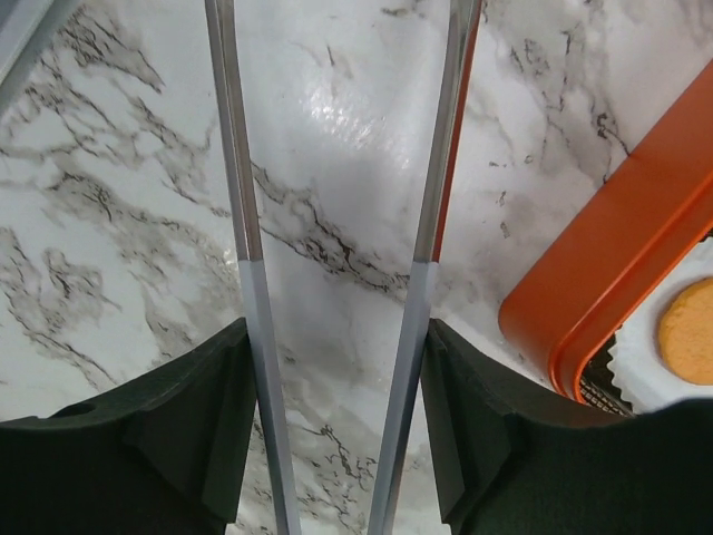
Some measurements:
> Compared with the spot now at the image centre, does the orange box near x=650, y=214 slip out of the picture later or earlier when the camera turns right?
later
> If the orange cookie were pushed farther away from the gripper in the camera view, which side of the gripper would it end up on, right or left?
right
